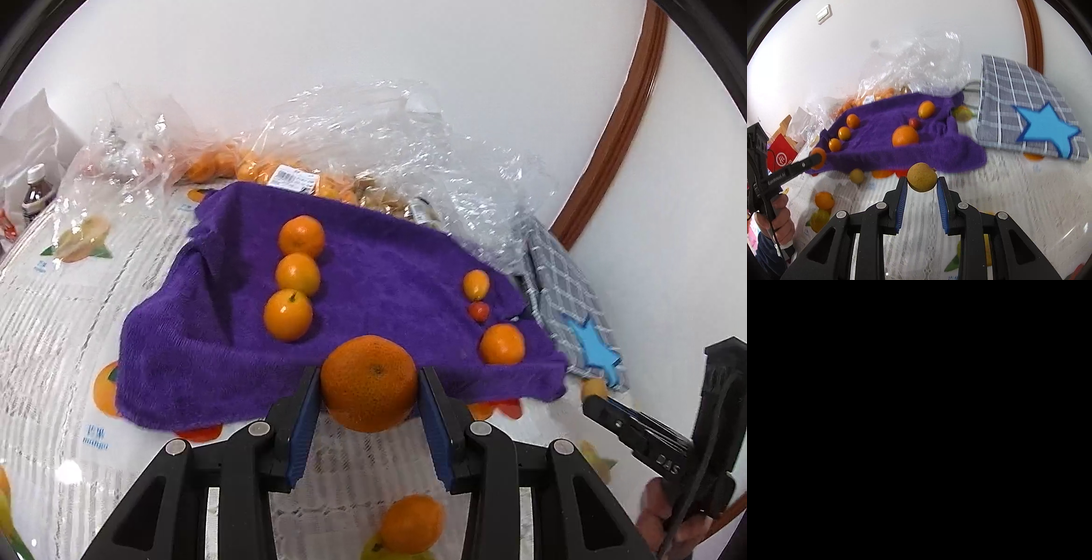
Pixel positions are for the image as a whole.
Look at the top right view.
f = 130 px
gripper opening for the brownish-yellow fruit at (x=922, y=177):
3 cm
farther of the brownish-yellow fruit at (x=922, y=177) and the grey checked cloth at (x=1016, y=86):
The grey checked cloth
